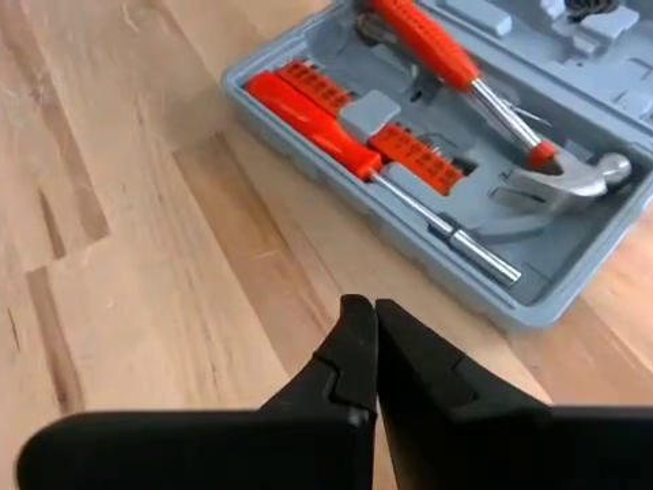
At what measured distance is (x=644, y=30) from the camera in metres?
0.285

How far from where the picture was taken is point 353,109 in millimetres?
229

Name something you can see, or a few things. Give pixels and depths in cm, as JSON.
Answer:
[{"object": "open case", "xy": [472, 151], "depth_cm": 22.6}]

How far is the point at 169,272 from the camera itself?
0.209m

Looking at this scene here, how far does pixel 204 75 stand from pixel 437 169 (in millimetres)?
157

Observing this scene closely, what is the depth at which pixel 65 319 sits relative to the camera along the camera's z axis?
199mm

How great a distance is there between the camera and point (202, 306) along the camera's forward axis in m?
0.200

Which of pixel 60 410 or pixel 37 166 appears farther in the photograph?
pixel 37 166

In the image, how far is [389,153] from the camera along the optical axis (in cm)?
21.9

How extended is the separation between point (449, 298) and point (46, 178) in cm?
21.7

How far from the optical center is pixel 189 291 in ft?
0.668

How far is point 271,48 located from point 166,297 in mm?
145

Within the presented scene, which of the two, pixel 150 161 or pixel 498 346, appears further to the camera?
pixel 150 161

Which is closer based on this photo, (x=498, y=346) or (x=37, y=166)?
(x=498, y=346)

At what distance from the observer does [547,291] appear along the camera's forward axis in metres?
0.183

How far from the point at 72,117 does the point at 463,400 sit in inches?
10.89

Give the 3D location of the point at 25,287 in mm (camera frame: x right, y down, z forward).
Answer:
(-140, 20, 207)

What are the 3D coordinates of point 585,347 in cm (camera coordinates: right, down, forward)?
(11.2, 4.4, 18.6)
